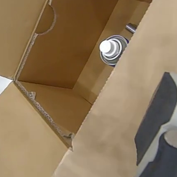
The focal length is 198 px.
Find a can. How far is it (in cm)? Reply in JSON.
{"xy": [112, 47], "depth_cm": 25.9}
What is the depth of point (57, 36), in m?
0.349
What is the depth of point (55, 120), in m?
0.267
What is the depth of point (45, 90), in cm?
35.8
